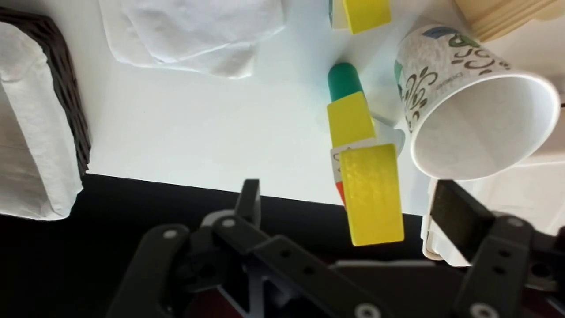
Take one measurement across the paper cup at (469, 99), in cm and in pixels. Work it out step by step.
Real size ≈ 8.8 cm
Edges: (427, 175), (494, 55)
Apparent size = sqrt((494 - 427)^2 + (175 - 55)^2) = 137 px
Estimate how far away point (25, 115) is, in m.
0.232
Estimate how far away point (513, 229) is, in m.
0.112
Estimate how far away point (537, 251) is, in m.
0.110
